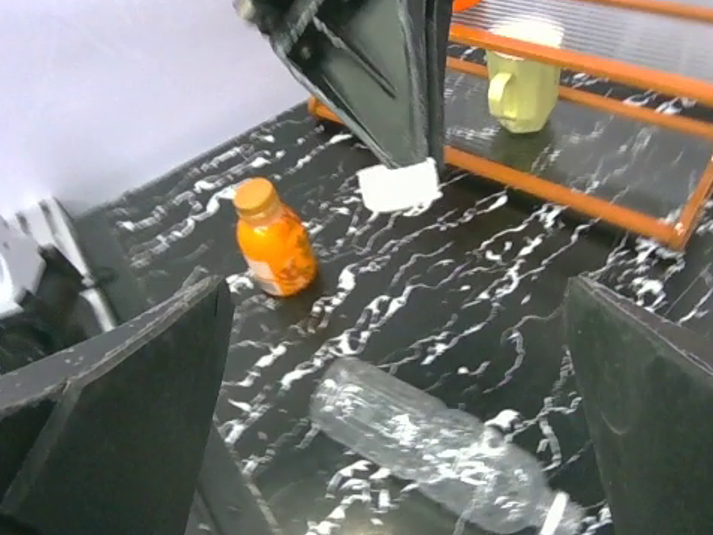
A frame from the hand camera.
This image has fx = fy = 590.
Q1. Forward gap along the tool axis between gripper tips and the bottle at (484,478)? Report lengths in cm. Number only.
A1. 4.8

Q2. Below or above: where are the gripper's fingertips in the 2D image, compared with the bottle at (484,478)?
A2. above

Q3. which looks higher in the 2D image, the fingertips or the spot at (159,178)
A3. the spot at (159,178)

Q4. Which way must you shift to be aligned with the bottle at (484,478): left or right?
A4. right

